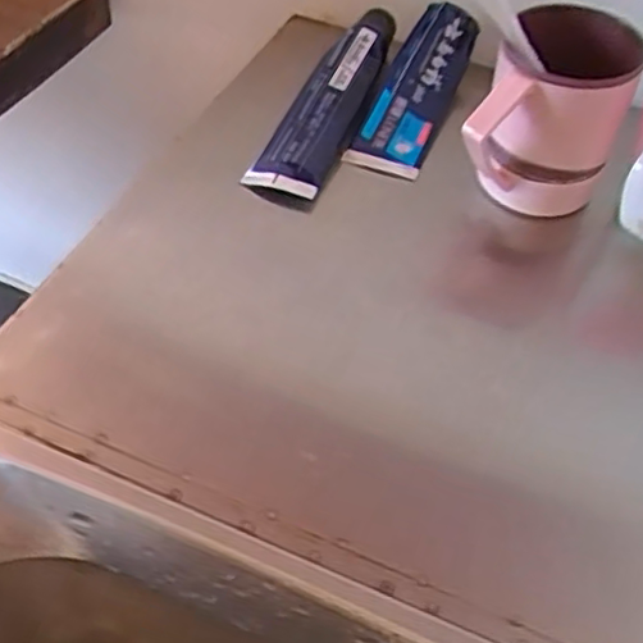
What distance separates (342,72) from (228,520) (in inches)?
13.51

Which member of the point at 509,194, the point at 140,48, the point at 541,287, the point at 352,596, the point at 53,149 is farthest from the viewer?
the point at 53,149

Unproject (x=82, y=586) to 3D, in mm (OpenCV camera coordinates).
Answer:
(-116, 129, 400)

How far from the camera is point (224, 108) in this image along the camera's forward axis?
0.670 m

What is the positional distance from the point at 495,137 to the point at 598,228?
10.4 cm

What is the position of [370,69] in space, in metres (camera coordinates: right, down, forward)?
(0.036, -0.185, 0.594)

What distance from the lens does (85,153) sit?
1.047 metres

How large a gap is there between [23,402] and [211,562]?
13.2 cm

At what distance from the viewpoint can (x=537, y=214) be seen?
51.0cm

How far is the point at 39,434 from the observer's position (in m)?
0.405

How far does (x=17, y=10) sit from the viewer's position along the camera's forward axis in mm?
714

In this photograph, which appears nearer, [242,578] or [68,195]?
[242,578]

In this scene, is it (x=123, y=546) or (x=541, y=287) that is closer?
(x=123, y=546)

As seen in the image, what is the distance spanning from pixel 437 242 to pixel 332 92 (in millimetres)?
134

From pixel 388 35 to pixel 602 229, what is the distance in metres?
0.214

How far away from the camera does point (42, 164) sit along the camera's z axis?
42.95 inches

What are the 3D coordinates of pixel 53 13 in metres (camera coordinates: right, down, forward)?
(-0.235, -0.270, 0.707)

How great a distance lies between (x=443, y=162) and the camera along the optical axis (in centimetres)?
55.0

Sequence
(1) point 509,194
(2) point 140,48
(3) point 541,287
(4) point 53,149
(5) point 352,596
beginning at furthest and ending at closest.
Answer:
1. (4) point 53,149
2. (2) point 140,48
3. (3) point 541,287
4. (1) point 509,194
5. (5) point 352,596

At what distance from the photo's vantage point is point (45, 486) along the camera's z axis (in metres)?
0.383

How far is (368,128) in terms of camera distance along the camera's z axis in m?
0.571

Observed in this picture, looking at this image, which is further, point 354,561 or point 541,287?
point 541,287

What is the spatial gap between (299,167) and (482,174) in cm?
11.7
